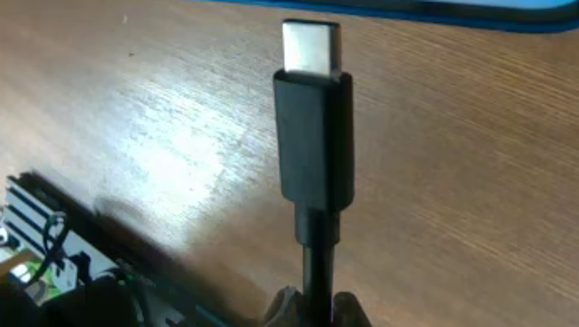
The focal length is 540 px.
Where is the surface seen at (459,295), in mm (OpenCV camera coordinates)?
(104, 80, 331)

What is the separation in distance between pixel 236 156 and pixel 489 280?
19.7 cm

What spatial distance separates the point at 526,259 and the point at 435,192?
0.06m

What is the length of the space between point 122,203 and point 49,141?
11.5cm

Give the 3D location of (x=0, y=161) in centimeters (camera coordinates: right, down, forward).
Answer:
(-31.3, -0.3, 61.3)

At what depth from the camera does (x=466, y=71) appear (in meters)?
0.30

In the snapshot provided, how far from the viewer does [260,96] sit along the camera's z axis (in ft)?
1.27

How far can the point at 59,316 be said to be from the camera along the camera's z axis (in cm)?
41.9

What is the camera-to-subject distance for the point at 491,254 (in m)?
0.31

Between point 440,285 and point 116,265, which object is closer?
point 440,285

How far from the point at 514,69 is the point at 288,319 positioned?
24.6cm

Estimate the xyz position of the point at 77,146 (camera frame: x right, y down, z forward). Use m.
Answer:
(-0.198, -0.017, 0.525)

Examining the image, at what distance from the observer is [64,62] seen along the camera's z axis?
512 mm

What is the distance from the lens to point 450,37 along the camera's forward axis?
29.9 centimetres

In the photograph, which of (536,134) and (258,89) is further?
(258,89)

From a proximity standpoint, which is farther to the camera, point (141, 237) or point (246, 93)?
point (141, 237)

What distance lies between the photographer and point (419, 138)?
32.3 cm

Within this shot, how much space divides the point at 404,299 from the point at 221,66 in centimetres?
20.7

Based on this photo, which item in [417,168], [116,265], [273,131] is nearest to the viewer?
[417,168]

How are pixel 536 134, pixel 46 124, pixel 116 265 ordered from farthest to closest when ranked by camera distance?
pixel 46 124 → pixel 116 265 → pixel 536 134

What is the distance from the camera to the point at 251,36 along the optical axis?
0.38 m

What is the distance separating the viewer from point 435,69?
30.7 centimetres

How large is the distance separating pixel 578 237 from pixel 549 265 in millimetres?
23
